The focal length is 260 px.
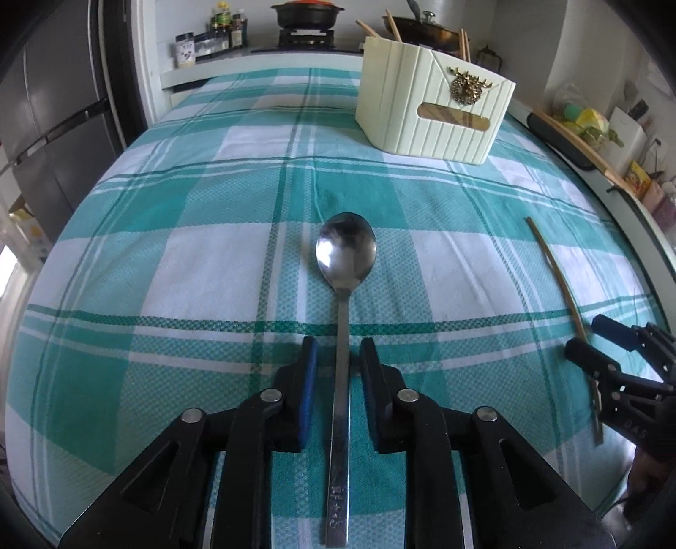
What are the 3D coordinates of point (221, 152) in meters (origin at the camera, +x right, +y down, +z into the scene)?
(-0.122, -0.136, 0.236)

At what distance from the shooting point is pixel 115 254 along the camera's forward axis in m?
0.150

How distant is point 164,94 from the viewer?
477mm

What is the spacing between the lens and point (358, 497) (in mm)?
86

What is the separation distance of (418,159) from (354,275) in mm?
187

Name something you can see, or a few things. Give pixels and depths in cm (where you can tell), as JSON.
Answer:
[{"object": "chopstick", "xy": [564, 284]}, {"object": "long stainless-steel spoon", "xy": [344, 296], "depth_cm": 14.5}, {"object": "teal-and-white plaid tablecloth", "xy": [190, 254], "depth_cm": 15.6}]

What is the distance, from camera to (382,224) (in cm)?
18.7

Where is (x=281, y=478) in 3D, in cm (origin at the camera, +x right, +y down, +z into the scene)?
(-2.4, 8.8, 8.9)

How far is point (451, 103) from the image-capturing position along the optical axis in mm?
204

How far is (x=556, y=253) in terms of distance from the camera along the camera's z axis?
19.8 cm

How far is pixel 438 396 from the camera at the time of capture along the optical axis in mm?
118

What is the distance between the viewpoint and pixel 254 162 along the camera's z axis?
225 mm

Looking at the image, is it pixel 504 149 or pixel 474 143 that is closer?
pixel 474 143

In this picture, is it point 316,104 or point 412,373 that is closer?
point 412,373

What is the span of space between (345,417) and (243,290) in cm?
8.9

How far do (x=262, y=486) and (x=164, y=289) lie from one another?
13.7 cm

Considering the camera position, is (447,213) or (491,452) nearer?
(491,452)

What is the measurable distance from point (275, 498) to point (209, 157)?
0.289 meters
